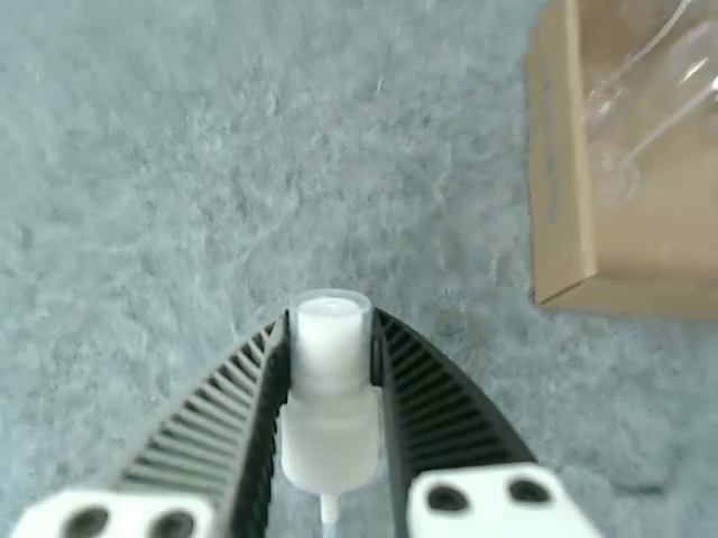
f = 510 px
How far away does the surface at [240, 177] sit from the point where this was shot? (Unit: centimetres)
24.7 cm
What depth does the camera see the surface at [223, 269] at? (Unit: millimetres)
234 mm
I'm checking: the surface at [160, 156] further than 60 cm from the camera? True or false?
false
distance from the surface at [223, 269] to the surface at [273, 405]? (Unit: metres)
0.139 m
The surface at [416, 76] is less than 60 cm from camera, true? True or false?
true
